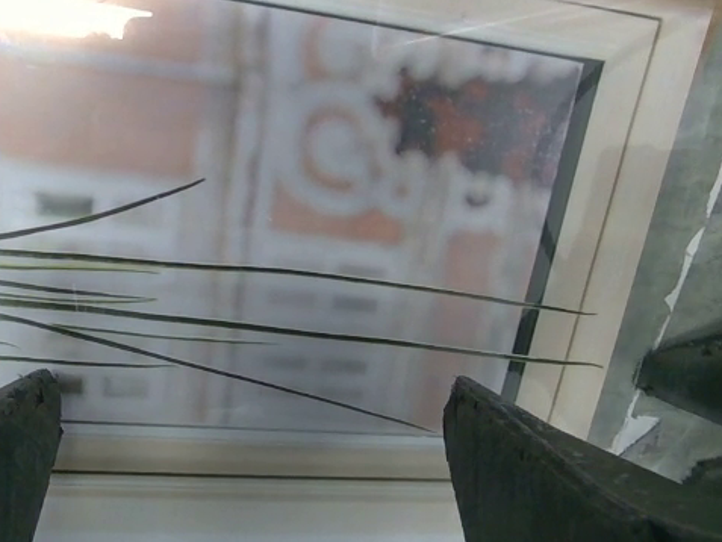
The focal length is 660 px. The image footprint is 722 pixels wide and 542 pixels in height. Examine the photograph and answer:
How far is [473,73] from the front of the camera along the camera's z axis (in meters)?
0.159

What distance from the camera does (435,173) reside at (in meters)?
0.162

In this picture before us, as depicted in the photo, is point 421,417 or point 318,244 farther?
point 421,417

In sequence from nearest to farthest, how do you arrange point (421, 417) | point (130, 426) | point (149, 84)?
point (149, 84) → point (130, 426) → point (421, 417)

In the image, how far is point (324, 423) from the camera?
17.3 centimetres

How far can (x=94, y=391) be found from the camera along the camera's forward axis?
15.0 centimetres

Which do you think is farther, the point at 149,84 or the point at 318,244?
the point at 318,244

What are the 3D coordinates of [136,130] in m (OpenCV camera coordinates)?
(-0.048, -0.030, 0.137)

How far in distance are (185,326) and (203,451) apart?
3.6 centimetres

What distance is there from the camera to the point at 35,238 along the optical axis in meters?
0.136

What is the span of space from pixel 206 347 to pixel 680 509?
0.107 m

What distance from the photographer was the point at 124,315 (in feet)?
0.480

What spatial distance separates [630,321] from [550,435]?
9.7cm

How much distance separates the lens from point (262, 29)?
0.140 metres

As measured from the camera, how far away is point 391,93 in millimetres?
153

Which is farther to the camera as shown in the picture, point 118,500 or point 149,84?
point 118,500

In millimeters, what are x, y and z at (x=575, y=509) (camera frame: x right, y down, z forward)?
(27, 31, 86)

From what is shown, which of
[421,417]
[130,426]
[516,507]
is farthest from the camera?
[421,417]

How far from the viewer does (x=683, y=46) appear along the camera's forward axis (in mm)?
173

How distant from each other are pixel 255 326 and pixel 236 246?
0.021m

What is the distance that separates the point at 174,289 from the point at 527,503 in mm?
89

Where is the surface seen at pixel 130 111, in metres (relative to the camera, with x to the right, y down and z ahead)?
(-0.049, -0.034, 0.135)

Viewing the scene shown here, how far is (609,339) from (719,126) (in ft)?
0.203
